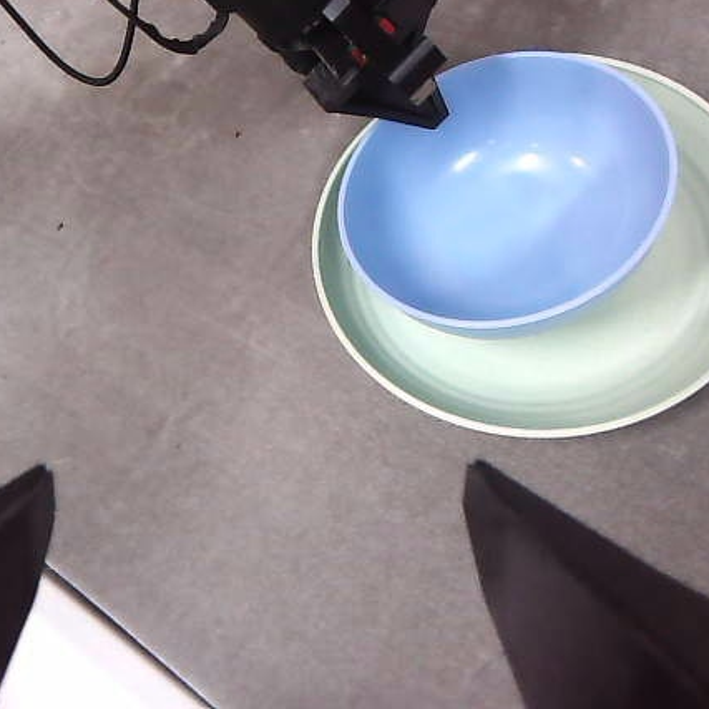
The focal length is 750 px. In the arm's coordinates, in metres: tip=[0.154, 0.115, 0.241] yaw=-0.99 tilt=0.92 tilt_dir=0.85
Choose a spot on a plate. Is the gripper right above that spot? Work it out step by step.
Plate: at (638, 351)
Going straight down, the gripper lands at: (433, 633)
Offset right in the picture ≈ 0.101 m
Offset up in the picture ≈ 0.110 m
Picture right, in the arm's axes = (cos(yaw), sin(yaw)) = (cos(-0.99), sin(-0.99)) = (0.549, -0.836)
Picture up, in the arm's axes = (-sin(yaw), cos(yaw)) = (0.836, 0.549)
Move = offset right * picture right + offset up * picture up = 0.101 * (0.549, -0.836) + 0.110 * (0.836, 0.549) = (0.147, -0.024) m
Target = tip + move = (0.154, 0.115) + (0.147, -0.024) = (0.301, 0.091) m
Distance to move = sqrt(0.147^2 + (-0.024)^2) = 0.149 m
Lined up (within 0.02 m)? 0.149 >= 0.02, so no
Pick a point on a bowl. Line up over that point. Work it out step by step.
Bowl: at (490, 223)
Going straight down, the gripper lands at: (433, 633)
Offset right in the picture ≈ 0.049 m
Offset up in the picture ≈ 0.186 m
Picture right, in the arm's axes = (cos(yaw), sin(yaw)) = (cos(-0.99), sin(-0.99)) = (0.549, -0.836)
Picture up, in the arm's axes = (-sin(yaw), cos(yaw)) = (0.836, 0.549)
Move = offset right * picture right + offset up * picture up = 0.049 * (0.549, -0.836) + 0.186 * (0.836, 0.549) = (0.182, 0.061) m
Target = tip + move = (0.154, 0.115) + (0.182, 0.061) = (0.336, 0.176) m
Distance to move = sqrt(0.182^2 + 0.061^2) = 0.192 m
Lined up to begin with (within 0.02 m)? 0.192 >= 0.02, so no
